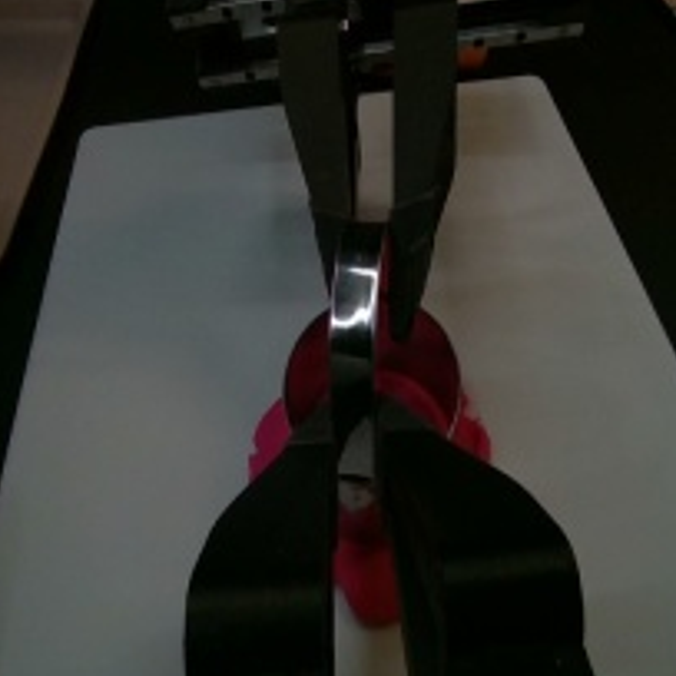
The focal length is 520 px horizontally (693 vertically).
**How far into the scene is the spot at column 525, row 455, counting from the camera? Report lengths in millimeters.**
~189mm

**Checking: how far is the spot at column 18, row 193 from my camera right now? Report lengths in millimeters.**
~254mm

**Say the depth of the spot at column 64, row 31. Report lengths in millimeters.**
~332mm

**Give an estimate of the distance between the spot at column 64, row 31 and the spot at column 18, row 193. Report lengths in millimeters.**
~124mm

**how far away is the spot at column 147, row 604 from the spot at column 200, row 111
Report lengths in millimeters.**
~202mm

**Depth-wise, which is further back, the spot at column 147, row 604 or the spot at column 200, row 111?**
The spot at column 200, row 111

